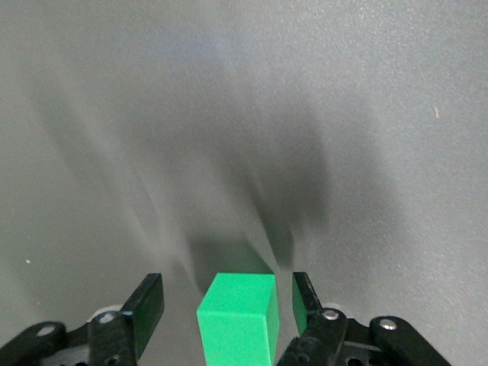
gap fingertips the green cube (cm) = 3.1
